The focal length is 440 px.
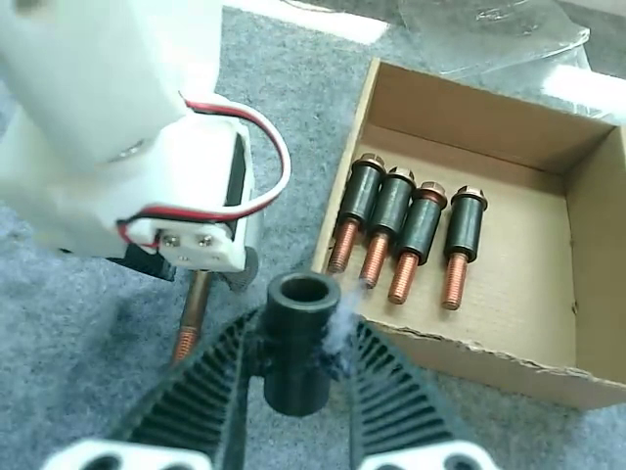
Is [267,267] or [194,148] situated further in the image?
[267,267]

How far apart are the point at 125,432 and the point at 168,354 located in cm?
13.5

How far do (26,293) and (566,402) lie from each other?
0.264 metres

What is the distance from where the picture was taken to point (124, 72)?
3.40 inches

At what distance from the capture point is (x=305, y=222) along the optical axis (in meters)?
0.251

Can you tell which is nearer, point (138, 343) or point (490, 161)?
point (138, 343)

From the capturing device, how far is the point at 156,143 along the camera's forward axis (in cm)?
11.3

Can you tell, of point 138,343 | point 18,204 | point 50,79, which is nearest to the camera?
point 50,79

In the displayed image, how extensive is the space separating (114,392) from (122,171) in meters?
0.128

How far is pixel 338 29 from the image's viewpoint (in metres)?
0.342

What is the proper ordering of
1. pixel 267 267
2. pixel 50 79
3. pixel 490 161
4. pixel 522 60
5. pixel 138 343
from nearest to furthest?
pixel 50 79 < pixel 138 343 < pixel 267 267 < pixel 490 161 < pixel 522 60

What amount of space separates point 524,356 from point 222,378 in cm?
18.5

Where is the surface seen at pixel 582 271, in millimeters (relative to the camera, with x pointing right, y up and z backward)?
(145, -20, -250)

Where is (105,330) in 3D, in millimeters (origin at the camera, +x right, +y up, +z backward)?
(-102, -44, -206)

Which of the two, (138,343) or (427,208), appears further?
(427,208)

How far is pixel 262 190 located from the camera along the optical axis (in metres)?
0.256

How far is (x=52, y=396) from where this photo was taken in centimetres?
19.0

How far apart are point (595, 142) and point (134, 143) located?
0.266 meters

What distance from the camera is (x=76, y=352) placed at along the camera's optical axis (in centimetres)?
20.0

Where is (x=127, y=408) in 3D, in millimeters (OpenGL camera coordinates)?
(-85, -75, -192)

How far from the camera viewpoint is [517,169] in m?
0.292

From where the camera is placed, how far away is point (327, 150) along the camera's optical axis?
28.0 centimetres

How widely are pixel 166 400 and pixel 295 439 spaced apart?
0.125 meters
